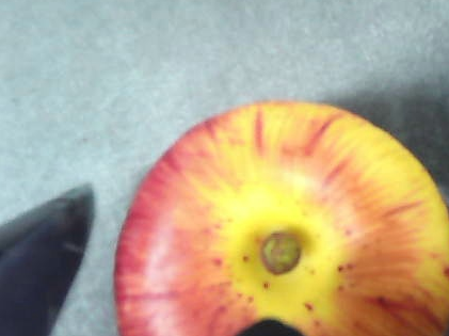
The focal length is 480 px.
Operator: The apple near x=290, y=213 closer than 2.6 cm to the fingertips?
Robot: No
